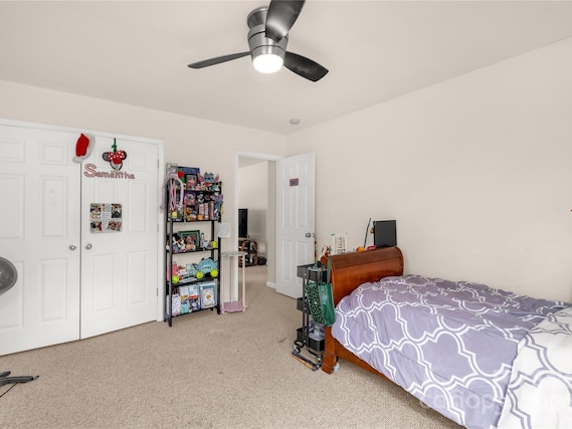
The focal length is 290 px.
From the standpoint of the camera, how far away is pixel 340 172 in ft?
12.4

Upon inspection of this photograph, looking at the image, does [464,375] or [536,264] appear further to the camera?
[536,264]

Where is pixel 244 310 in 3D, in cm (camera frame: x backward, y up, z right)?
(-370, -123, -53)

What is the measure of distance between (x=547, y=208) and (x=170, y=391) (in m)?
3.09

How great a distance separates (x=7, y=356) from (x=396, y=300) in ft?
11.0

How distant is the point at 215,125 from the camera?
3.81 meters

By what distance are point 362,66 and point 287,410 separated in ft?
8.70

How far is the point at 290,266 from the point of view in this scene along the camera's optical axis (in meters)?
4.33

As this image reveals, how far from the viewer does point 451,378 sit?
1650 millimetres

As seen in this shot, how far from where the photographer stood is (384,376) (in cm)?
204

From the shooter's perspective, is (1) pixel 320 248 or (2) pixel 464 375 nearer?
(2) pixel 464 375

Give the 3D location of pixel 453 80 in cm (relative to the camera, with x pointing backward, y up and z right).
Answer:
(-270, 121, 152)

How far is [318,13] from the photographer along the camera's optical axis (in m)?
1.78

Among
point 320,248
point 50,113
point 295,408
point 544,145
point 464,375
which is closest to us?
point 464,375

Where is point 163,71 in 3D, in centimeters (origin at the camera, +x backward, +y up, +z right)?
(-248, 123, -106)

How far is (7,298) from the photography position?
2.53m

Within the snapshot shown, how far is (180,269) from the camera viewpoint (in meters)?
3.44

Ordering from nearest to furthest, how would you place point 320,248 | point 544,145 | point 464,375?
1. point 464,375
2. point 544,145
3. point 320,248

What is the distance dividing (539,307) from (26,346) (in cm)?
418

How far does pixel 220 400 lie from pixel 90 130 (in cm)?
285

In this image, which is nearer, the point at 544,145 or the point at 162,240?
the point at 544,145

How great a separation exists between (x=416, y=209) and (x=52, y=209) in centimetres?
359

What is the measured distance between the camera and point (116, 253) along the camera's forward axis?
10.1 ft
